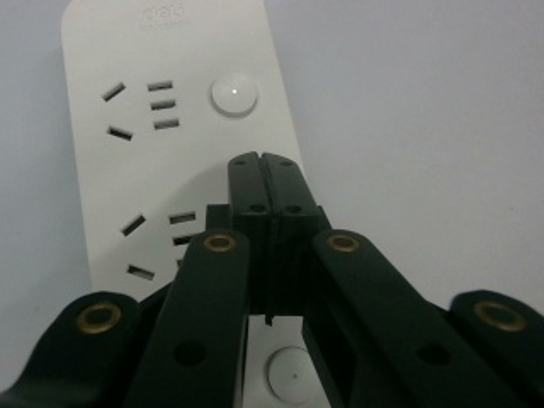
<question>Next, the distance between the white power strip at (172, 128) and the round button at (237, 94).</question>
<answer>0.024 m</answer>
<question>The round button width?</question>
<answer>0.015 m</answer>
